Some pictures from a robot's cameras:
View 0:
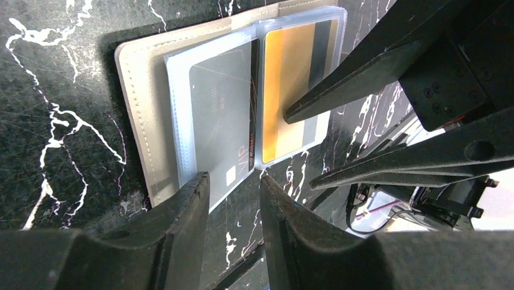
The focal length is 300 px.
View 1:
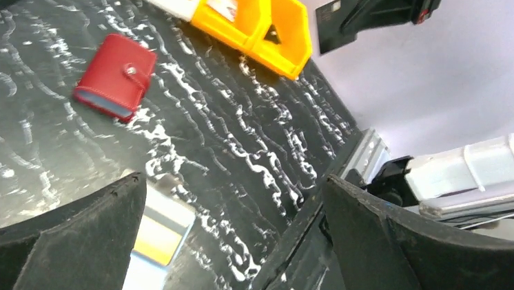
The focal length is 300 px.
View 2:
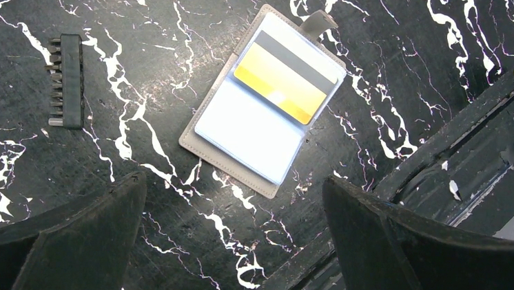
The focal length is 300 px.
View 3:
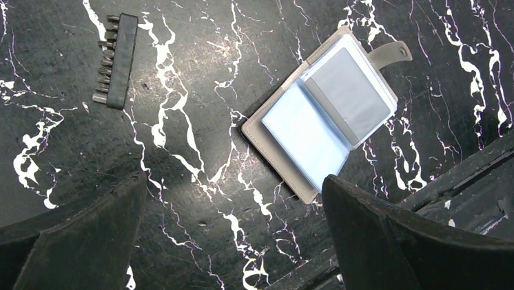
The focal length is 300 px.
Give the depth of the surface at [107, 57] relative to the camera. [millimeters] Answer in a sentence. In this image, the depth of the surface at [107, 57] is roughly 237 millimetres.
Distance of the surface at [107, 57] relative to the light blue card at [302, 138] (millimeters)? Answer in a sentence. The vector from the light blue card at [302, 138] to the surface at [107, 57] has a length of 183 millimetres.
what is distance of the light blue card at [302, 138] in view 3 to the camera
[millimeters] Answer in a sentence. The light blue card at [302, 138] in view 3 is at a depth of 279 millimetres.
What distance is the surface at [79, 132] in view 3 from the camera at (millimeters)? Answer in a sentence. In camera coordinates, the surface at [79, 132] in view 3 has a depth of 235 millimetres.
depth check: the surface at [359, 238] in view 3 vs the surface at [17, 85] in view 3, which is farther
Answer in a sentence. In terms of distance to the camera, between the surface at [359, 238] in view 3 and the surface at [17, 85] in view 3 the larger belongs to the surface at [17, 85] in view 3.
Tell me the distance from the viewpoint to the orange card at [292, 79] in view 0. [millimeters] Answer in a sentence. The camera sees the orange card at [292, 79] in view 0 at a depth of 178 millimetres.
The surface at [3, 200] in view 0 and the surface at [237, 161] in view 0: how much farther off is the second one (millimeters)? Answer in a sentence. The offset in depth of the surface at [237, 161] in view 0 relative to the surface at [3, 200] in view 0 is 78 millimetres.
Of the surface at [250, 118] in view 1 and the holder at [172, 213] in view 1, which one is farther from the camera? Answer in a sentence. Of the holder at [172, 213] in view 1 and the surface at [250, 118] in view 1, the more distant from the viewpoint is the surface at [250, 118] in view 1.
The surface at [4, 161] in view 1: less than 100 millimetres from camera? nope
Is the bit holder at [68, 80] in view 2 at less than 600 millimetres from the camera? yep
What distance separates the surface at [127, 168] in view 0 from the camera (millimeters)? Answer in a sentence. From where the picture was taken, the surface at [127, 168] in view 0 is about 135 millimetres away.
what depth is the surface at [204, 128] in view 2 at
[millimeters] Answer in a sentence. From the lens, the surface at [204, 128] in view 2 is about 258 millimetres away.
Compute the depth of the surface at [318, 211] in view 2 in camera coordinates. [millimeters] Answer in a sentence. In camera coordinates, the surface at [318, 211] in view 2 has a depth of 312 millimetres.
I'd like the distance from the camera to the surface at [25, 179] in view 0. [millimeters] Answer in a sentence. The range from the camera to the surface at [25, 179] in view 0 is 103 millimetres.
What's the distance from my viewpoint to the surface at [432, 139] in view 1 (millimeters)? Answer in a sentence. The distance from the camera to the surface at [432, 139] in view 1 comes out to 747 millimetres.
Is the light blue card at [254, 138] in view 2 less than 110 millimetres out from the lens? nope
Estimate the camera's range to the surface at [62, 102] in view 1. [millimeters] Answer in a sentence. The camera is separated from the surface at [62, 102] in view 1 by 333 millimetres.
